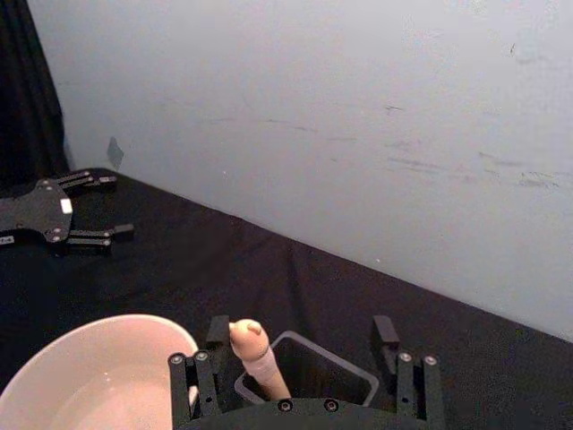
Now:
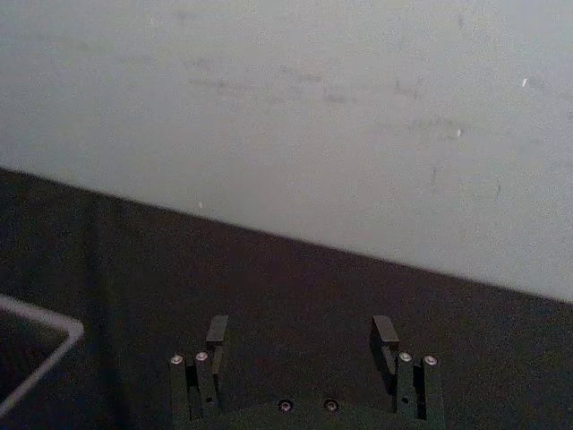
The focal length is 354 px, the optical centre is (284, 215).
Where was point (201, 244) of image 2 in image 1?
[383, 297]
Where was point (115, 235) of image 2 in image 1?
[311, 279]
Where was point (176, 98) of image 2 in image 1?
[373, 171]
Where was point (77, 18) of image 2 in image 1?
[303, 109]
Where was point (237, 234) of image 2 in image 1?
[414, 292]
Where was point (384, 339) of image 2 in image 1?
on the gripper
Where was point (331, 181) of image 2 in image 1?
[517, 256]
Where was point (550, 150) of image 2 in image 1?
out of view
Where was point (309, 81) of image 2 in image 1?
[505, 166]
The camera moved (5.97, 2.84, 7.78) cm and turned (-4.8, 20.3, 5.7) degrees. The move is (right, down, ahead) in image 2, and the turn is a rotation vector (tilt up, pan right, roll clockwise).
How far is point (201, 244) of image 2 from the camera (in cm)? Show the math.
In image 1: (383, 297)
Lens distortion: small
With the camera's turn undone = (383, 297) rotated by (4.8, -20.3, -5.7) degrees = (260, 260)
Disparity in x = 260 - 201 = 59 px
Pixels from centre = 260 - 284 = -24 px
Depth = (focal length × move right - pixels from centre × move ahead) / disparity = (354 × 5.97 - (-24) × 7.78) / 59 = (2113.38 - (-186.72)) / 59 = 2300.1 / 59 = 39.0 cm
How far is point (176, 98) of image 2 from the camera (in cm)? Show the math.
In image 1: (373, 171)
Lens distortion: small
With the camera's turn undone = (373, 171) rotated by (4.8, -20.3, -5.7) degrees = (240, 139)
Disparity in x = 240 - 176 = 64 px
Pixels from centre = 240 - 284 = -44 px
Depth = (focal length × move right - pixels from centre × move ahead) / disparity = (354 × 5.97 - (-44) × 7.78) / 64 = (2113.38 - (-342.32)) / 64 = 2455.7 / 64 = 38.4 cm
